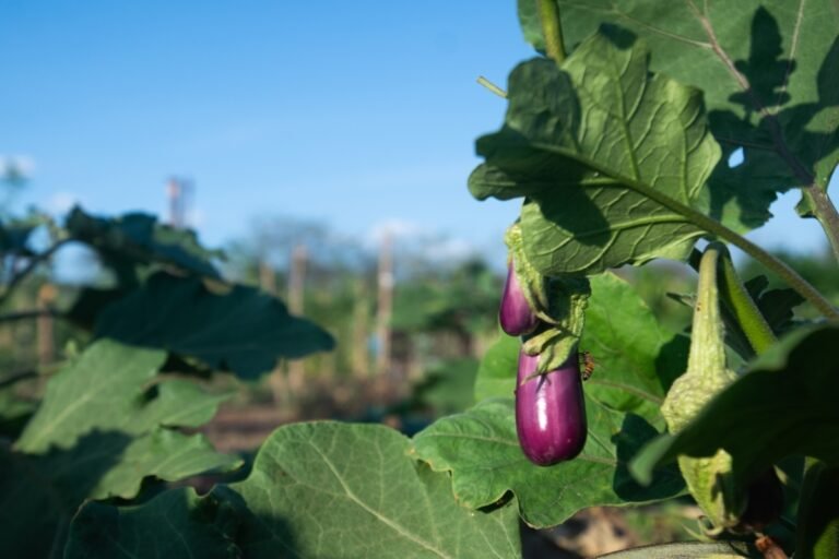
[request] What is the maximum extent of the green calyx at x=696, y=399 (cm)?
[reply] 18.4 cm
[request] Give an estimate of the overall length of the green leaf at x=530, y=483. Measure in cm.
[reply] 21.3 cm
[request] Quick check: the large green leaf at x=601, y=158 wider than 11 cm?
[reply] yep
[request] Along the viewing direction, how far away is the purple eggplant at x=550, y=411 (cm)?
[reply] 105.3 cm
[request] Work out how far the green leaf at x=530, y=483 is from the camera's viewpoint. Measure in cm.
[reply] 121.7 cm
